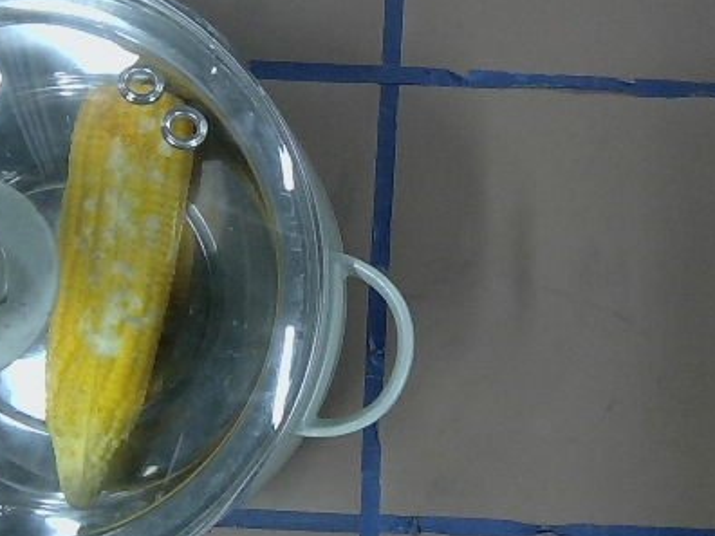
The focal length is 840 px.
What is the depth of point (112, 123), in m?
0.35
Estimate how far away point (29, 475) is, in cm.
38.0
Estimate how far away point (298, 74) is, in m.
0.44
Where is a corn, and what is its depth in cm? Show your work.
Pixel: (121, 210)
Opposite edges: (79, 506), (139, 105)
Apparent size = sqrt((139 - 79)^2 + (506 - 105)^2) = 405 px
Actual size: about 17.1 cm
Distance = focal length * actual size / apparent size = 840 * 17.1 / 405 = 35.5 cm
